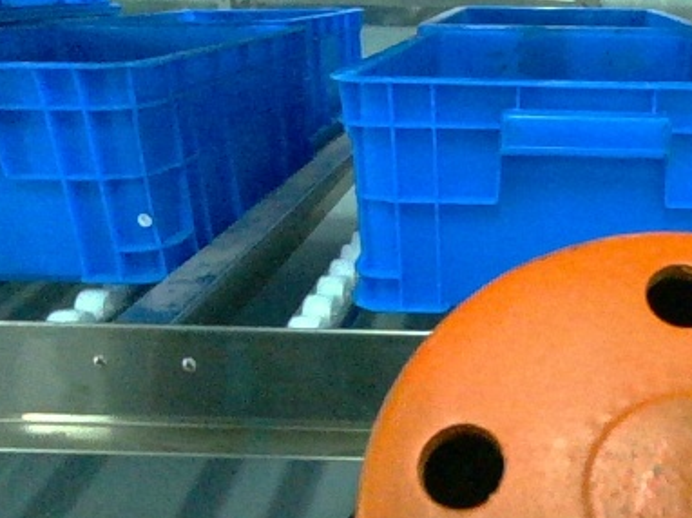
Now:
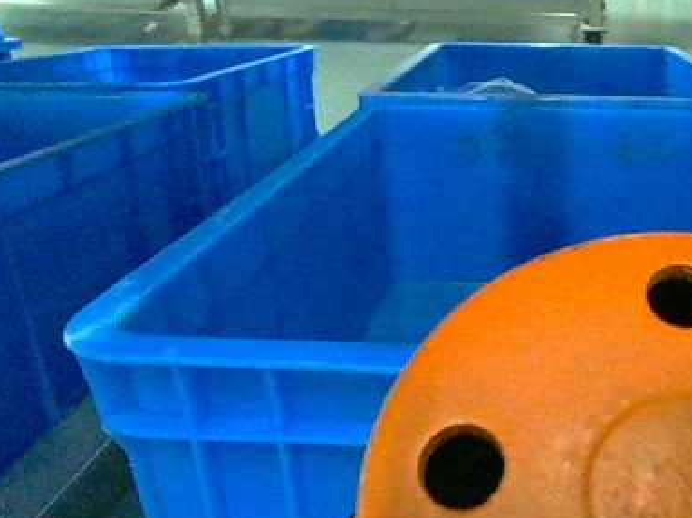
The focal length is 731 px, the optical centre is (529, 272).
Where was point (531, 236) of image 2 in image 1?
hidden
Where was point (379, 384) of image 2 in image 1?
[483, 95]
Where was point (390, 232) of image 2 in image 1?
hidden
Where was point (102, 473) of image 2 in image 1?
[278, 236]
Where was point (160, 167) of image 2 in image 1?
[282, 71]
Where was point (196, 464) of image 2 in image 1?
[392, 140]
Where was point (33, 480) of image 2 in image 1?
[243, 232]
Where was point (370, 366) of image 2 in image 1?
[480, 82]
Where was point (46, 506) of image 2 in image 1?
[257, 240]
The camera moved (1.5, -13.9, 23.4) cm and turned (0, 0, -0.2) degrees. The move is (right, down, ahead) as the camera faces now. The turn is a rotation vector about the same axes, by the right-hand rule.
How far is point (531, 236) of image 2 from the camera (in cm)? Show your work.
Same point in image 1: hidden, so can't triangulate
Depth by eye ~ 62.7 cm
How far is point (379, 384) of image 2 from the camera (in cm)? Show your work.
Same point in image 1: (483, 95)
Lens distortion: small
Corrected for the turn = (483, 95) rotated by (0, 0, 0.2) degrees = (484, 95)
Shift in y = 95 - 384 = -289 px
Pixels from centre = 95 - 272 = -177 px
Depth = (focal length * move down - pixels from centre * move ahead) / shift = (731 * (-13.9) - (-177) * 23.4) / (-289) = (-10160.9 - (-4141.8)) / (-289) = -6019.1 / (-289) = 20.8 cm
